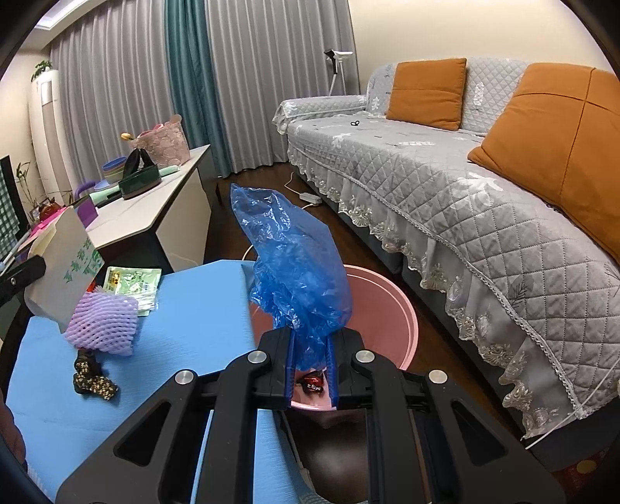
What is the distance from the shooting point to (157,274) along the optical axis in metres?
0.360

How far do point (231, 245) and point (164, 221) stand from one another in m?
0.644

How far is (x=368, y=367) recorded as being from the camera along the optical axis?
0.071 meters

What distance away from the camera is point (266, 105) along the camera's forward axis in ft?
5.893

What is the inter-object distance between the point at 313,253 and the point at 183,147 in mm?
964

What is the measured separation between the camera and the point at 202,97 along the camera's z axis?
1567 mm

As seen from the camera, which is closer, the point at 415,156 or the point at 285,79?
the point at 415,156

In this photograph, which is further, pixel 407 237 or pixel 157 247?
pixel 407 237

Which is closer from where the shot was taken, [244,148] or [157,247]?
[157,247]

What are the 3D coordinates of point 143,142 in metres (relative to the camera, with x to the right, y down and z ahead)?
(-0.634, -0.429, 0.670)

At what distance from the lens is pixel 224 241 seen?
1.077m

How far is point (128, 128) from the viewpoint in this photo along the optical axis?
1.448 m

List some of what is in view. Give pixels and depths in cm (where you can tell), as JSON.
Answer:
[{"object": "crumpled blue plastic bag", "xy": [298, 271], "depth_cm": 9.3}, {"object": "dark patterned scrap", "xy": [93, 382]}, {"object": "grey sofa", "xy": [465, 186], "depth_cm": 33.5}, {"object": "green packet", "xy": [134, 283], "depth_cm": 33.8}, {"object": "pink bin", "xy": [391, 310], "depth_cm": 35.5}, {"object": "dark wrapper", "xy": [312, 382]}]

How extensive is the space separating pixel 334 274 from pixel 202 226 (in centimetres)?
74.1

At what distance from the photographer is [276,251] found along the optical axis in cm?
9.6

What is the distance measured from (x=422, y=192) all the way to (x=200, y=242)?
62.7cm

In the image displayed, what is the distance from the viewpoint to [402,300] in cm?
33.0

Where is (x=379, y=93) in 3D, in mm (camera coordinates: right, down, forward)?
(504, -1157, 1376)
